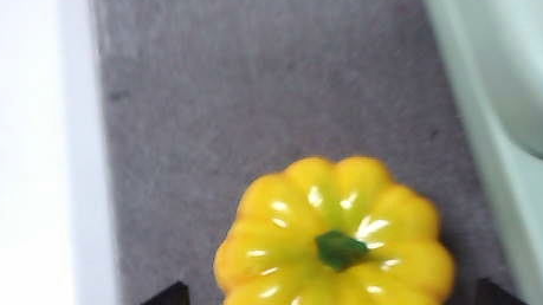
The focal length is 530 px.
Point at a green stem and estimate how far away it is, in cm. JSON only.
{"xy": [341, 250], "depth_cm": 16.0}
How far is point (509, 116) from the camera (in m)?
0.167
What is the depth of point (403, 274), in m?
0.163
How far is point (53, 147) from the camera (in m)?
0.228
